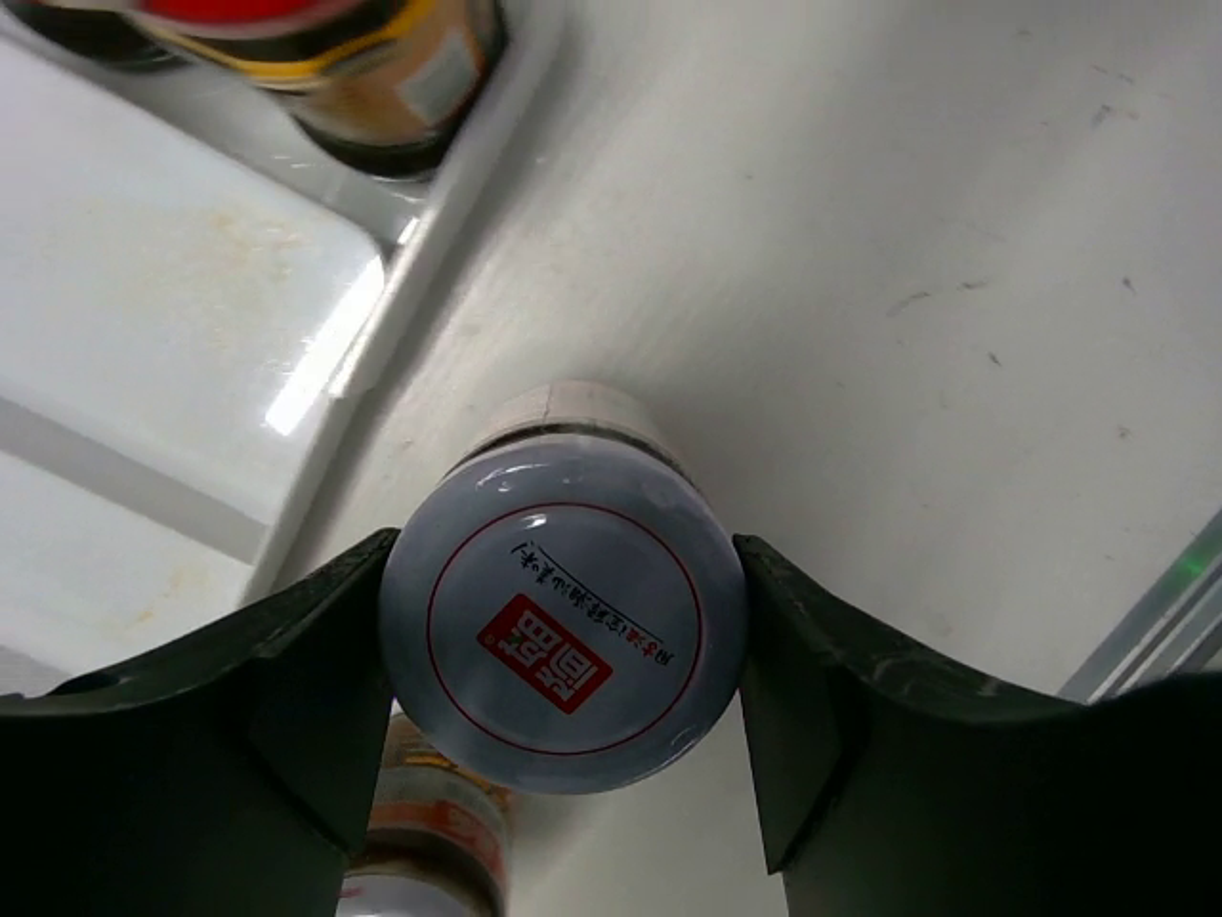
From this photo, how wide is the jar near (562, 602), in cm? 5.9
